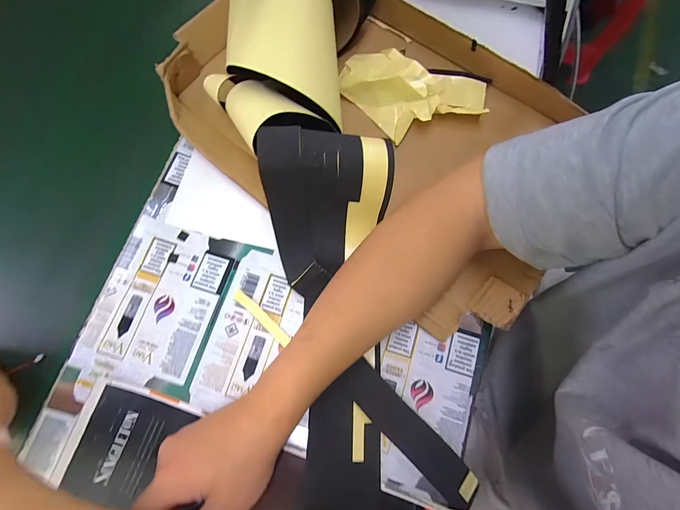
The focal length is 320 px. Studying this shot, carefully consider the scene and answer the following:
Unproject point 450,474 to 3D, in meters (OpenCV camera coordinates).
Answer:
(0.097, 0.192, 0.277)

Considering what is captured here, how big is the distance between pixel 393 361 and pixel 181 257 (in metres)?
0.242

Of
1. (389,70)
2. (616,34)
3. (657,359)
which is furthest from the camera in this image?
(616,34)

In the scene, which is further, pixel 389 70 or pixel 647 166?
pixel 389 70

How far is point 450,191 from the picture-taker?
0.862 feet

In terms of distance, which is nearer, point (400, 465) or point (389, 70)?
point (400, 465)

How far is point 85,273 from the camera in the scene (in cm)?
66.3

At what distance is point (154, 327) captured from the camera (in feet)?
1.033

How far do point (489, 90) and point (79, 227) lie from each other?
30.62 inches

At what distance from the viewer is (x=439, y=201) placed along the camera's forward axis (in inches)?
10.30

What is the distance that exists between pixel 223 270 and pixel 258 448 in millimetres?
171

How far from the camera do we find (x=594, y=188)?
210 millimetres

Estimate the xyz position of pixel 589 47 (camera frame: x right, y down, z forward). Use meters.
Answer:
(0.906, -0.754, 1.150)

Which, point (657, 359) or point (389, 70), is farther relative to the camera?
point (389, 70)

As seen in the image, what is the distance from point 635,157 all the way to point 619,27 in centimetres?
140.2

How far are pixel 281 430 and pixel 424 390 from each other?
0.448 ft

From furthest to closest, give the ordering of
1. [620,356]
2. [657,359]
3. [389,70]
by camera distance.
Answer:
[389,70] → [620,356] → [657,359]

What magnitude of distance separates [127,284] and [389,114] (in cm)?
33.4

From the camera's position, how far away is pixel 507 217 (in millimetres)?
245

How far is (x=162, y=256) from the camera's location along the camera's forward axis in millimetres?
336

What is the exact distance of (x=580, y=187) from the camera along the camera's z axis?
0.705 feet

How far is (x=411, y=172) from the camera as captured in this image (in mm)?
361

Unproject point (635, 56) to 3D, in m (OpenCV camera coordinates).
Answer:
(1.130, -0.756, 1.208)
